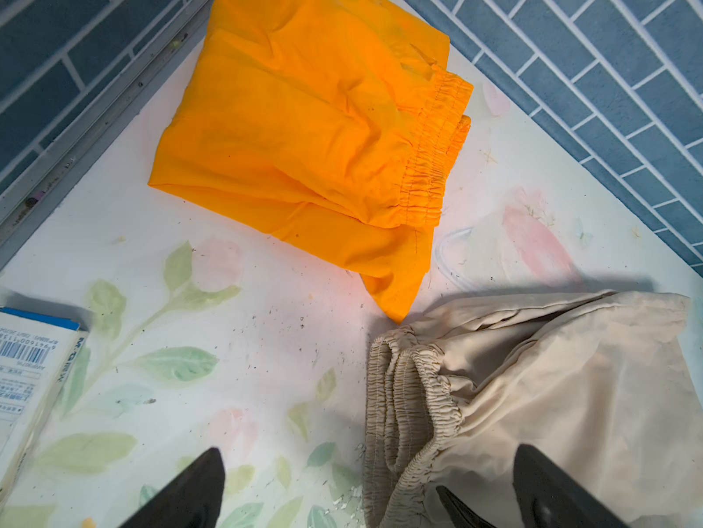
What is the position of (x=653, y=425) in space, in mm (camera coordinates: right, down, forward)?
(414, 206, 366)

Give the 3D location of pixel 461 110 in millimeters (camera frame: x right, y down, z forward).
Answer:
(116, -149, 315)

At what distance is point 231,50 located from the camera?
26.3 centimetres

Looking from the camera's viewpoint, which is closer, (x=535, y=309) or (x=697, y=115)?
(x=535, y=309)

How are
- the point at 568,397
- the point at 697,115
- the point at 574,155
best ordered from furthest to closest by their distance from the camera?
the point at 574,155 → the point at 697,115 → the point at 568,397

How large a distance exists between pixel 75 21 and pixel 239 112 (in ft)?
0.493

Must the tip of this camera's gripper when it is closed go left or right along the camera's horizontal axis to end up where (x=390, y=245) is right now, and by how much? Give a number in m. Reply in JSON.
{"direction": "right", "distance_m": 0.034}

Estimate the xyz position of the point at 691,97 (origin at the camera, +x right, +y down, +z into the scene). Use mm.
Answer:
(440, -201, 371)

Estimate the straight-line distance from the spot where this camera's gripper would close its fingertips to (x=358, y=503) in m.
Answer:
0.216

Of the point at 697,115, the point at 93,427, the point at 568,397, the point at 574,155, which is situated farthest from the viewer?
the point at 574,155

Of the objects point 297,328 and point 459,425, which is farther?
point 297,328

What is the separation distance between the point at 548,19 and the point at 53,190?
1.796 feet

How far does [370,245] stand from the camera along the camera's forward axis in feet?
0.950

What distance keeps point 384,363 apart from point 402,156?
7.38 inches

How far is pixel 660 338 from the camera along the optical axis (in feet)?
1.387

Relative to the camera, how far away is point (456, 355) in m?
0.265

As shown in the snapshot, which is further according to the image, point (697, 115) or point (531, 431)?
point (697, 115)

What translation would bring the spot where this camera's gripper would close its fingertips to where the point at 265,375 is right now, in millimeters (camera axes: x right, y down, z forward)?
(-78, 33, 162)

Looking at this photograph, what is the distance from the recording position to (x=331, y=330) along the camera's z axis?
280 mm

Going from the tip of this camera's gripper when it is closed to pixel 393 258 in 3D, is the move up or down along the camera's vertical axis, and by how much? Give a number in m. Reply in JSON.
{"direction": "up", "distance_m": 0.061}

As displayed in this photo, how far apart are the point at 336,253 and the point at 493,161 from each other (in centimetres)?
28.0

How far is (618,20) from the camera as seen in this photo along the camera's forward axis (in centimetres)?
35.0

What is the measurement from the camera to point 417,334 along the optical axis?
0.982 ft

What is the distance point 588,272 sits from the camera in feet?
1.430

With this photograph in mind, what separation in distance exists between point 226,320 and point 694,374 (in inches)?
30.19

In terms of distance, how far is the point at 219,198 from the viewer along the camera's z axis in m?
0.258

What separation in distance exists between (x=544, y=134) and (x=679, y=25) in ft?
0.526
